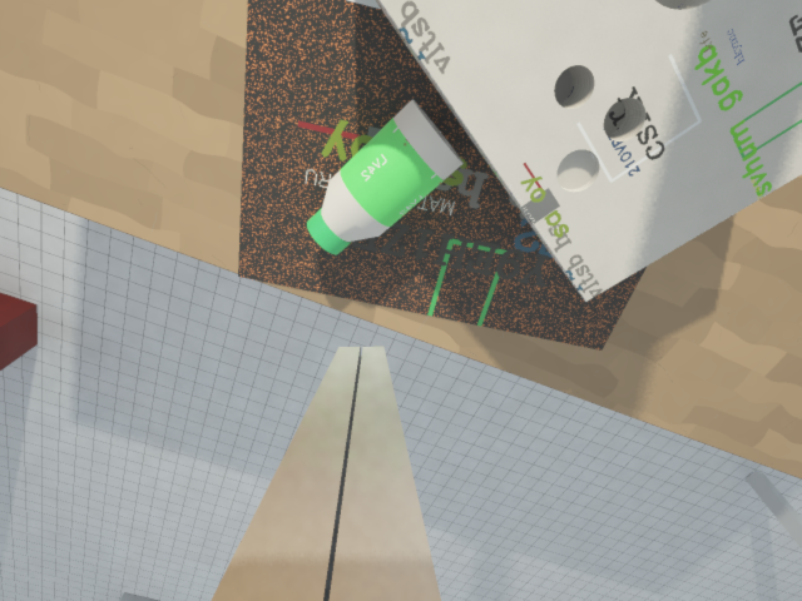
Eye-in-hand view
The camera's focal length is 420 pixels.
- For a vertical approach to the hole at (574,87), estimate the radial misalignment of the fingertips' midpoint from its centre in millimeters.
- 113mm.
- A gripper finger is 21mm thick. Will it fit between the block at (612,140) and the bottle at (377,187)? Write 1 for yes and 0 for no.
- 0
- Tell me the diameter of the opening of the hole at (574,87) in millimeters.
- 18mm.
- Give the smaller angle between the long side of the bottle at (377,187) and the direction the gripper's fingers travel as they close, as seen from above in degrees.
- 42°.
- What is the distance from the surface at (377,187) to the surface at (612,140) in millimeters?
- 125mm.
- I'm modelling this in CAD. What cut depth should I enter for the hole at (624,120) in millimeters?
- 22mm.
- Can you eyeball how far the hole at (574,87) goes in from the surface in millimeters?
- 30mm.
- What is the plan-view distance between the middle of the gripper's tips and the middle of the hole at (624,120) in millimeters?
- 127mm.
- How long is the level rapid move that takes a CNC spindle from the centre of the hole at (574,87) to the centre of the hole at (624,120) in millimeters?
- 30mm.
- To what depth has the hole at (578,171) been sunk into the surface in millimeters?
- 6mm.
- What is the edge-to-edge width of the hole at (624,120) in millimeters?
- 19mm.
